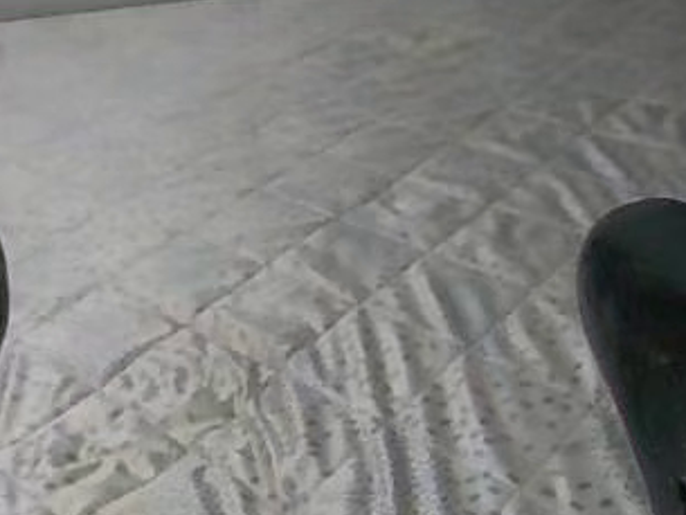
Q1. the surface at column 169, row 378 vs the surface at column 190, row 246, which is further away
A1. the surface at column 190, row 246

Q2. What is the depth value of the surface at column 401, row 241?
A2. about 78.5 cm

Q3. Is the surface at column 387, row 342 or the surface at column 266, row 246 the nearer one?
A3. the surface at column 387, row 342

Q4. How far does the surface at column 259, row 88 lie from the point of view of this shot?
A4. about 104.5 cm

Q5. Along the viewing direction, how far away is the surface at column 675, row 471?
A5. about 8.8 cm

